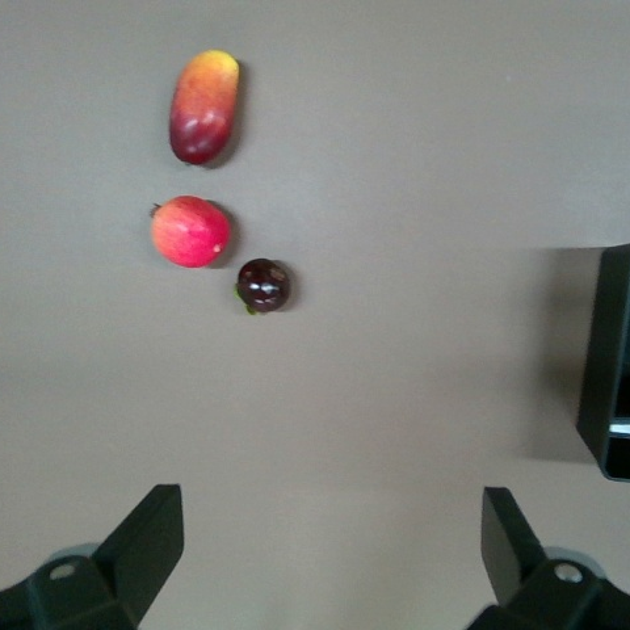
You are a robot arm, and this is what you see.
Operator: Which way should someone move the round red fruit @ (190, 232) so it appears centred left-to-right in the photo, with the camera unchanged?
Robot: Right.
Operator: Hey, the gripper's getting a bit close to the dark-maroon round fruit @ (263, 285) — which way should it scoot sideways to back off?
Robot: Right.
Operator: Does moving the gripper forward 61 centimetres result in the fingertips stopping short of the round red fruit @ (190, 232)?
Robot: Nope.
